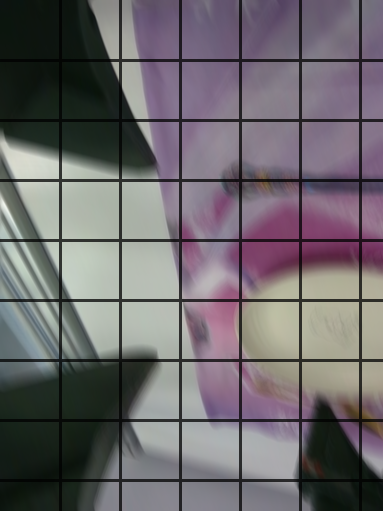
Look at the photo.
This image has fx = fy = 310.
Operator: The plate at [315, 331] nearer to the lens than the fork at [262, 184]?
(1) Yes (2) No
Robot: (2) No
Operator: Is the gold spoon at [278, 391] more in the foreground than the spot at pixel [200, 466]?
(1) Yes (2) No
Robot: (1) Yes
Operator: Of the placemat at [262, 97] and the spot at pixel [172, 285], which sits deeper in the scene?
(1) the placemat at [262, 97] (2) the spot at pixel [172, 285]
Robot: (2) the spot at pixel [172, 285]
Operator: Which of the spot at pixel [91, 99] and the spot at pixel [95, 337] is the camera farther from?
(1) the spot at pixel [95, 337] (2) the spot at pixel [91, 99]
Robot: (1) the spot at pixel [95, 337]
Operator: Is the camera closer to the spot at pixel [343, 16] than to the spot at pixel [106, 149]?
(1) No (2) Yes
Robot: (1) No
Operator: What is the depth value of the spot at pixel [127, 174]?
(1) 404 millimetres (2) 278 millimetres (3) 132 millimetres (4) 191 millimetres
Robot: (2) 278 millimetres
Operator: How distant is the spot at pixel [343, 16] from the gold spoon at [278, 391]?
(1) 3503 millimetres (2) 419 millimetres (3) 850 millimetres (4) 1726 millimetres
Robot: (2) 419 millimetres
